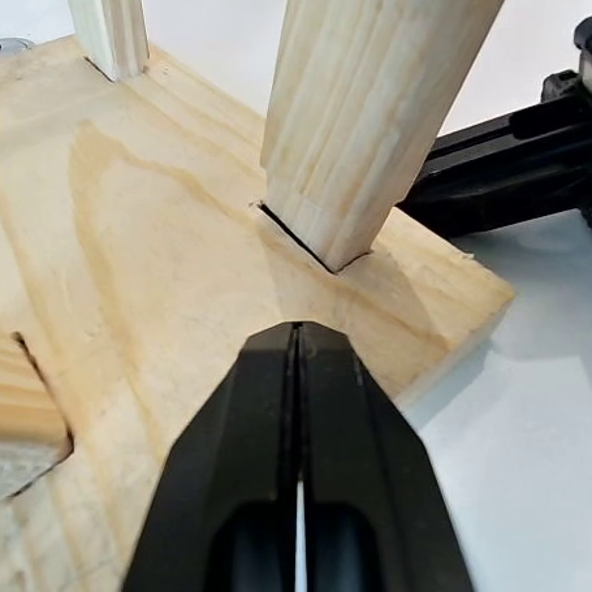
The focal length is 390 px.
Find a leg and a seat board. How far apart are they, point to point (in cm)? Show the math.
Leg: at (370, 112), depth ~ 8.6 cm
Seat board: at (148, 216), depth ~ 13.9 cm
Offset across the image ~ 6.8 cm
Depth offset = 13.9 - 8.6 = 5.3 cm
Straight-line distance = sqrt(offset across the image**2 + depth offset**2) = sqrt(6.8**2 + 5.3**2) = 8.6 cm
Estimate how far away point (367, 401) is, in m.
0.066
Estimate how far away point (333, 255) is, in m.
0.118
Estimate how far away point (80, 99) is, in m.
0.181
